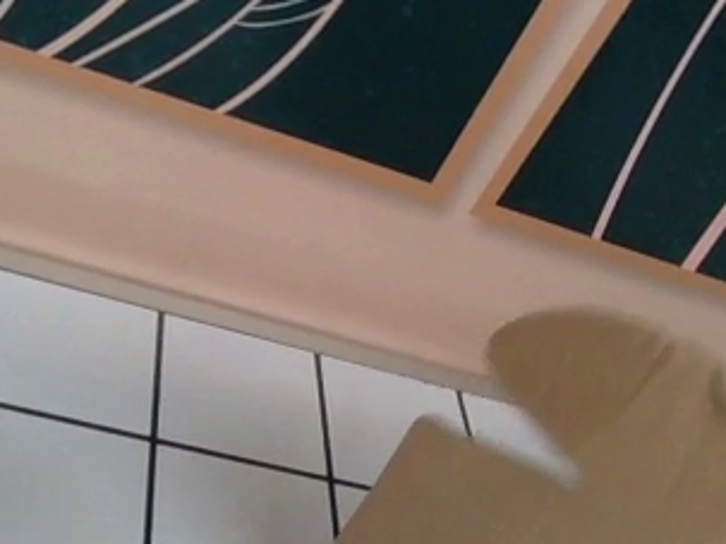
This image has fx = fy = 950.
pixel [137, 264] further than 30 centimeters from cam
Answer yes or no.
yes
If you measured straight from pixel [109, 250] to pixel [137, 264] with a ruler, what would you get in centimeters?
approximately 1.9 centimeters
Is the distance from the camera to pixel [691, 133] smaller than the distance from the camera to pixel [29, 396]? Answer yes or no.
no
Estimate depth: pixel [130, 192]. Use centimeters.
approximately 54.1 centimeters
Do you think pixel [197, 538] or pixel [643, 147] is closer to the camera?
pixel [197, 538]
